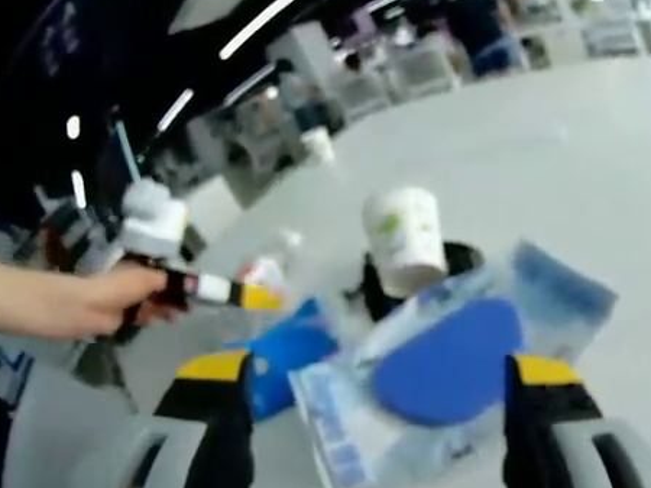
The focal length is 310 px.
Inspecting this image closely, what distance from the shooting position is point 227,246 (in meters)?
0.656

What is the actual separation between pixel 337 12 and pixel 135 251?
534.0cm

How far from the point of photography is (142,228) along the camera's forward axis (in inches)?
10.48

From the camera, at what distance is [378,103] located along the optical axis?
270.0 cm

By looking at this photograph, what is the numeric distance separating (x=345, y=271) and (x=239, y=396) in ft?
0.909

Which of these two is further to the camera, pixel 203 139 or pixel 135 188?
pixel 203 139

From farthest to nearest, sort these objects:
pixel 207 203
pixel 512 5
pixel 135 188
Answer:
pixel 512 5 > pixel 207 203 > pixel 135 188

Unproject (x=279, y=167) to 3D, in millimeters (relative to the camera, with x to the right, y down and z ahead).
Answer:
(-637, -1028, 4071)

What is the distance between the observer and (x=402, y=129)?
745 mm

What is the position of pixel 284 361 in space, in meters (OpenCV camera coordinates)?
(-0.040, 0.106, 0.264)

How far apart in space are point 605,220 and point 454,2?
107.26 inches

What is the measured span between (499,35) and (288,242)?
260.7 centimetres

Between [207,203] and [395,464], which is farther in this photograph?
[207,203]

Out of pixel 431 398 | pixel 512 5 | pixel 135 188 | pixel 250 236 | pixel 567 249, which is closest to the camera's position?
pixel 431 398

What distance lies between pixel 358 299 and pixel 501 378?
0.169 metres

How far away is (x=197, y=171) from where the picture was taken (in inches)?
183.71

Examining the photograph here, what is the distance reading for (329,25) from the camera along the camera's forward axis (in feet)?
13.638

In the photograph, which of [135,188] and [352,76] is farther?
[352,76]

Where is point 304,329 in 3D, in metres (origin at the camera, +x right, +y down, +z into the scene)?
(-0.020, 0.076, 0.269)

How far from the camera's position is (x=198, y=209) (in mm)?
2032

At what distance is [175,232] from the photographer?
0.290 metres

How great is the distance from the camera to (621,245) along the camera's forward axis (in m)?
0.164

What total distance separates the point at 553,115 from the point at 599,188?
0.276 meters
